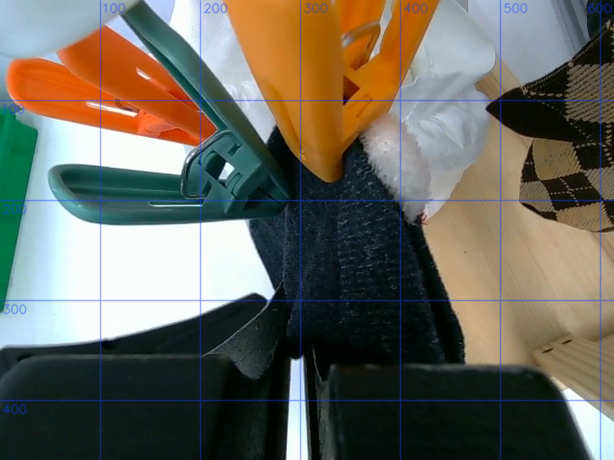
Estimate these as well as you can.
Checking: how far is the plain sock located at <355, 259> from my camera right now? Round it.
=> roughly 0.08m
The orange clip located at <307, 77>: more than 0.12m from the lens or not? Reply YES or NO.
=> NO
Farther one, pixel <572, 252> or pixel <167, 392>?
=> pixel <572, 252>
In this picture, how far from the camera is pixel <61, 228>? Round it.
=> roughly 0.64m
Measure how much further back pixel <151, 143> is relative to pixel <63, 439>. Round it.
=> roughly 0.58m
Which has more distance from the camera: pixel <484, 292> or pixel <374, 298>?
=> pixel <484, 292>
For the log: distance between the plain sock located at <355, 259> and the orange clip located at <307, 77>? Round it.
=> roughly 0.04m
